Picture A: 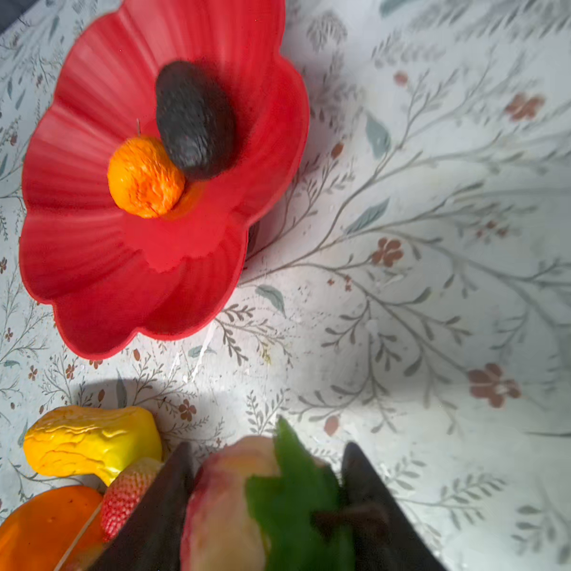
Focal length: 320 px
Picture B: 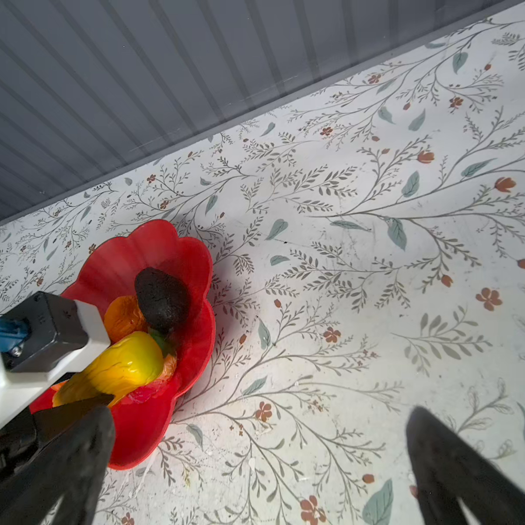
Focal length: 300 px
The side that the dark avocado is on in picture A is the left.
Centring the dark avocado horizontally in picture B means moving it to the right.
